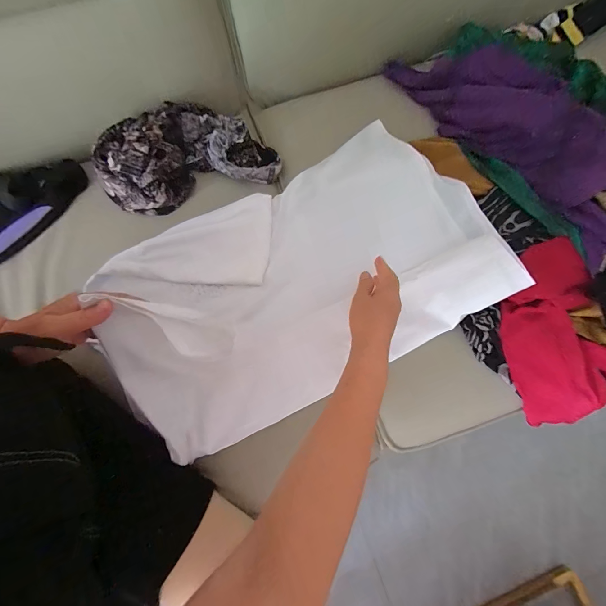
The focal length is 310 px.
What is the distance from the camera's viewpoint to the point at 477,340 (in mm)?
482

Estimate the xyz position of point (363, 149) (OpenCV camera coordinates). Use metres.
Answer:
(0.104, -0.262, 0.537)

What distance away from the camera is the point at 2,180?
1.782 feet

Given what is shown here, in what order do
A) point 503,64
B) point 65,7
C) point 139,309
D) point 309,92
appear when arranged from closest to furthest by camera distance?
1. point 139,309
2. point 65,7
3. point 503,64
4. point 309,92

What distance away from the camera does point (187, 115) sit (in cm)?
56.4

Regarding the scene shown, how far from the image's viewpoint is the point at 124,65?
0.514 metres

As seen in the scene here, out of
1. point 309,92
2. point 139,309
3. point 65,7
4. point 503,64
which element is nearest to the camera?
point 139,309

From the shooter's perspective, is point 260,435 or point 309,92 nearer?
point 260,435

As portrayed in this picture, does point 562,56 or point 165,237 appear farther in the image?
point 562,56

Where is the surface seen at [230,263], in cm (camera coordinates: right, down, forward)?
(-12.0, -6.5, 52.0)

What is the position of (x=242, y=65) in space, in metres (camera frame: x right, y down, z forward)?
(-0.110, -0.432, 0.571)

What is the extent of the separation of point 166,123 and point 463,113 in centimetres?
50.9

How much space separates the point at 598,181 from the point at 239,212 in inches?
20.78

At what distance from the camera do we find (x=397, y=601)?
2.535 feet

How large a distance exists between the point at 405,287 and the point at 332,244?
137mm

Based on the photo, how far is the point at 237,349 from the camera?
0.433 metres

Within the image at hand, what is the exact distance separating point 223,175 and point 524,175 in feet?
1.638

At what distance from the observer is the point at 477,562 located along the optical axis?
76.2 centimetres

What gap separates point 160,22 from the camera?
1.562 feet

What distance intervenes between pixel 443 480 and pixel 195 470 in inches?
24.57

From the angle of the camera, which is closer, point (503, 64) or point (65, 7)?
point (65, 7)

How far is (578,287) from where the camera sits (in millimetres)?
467

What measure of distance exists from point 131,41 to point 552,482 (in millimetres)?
1289
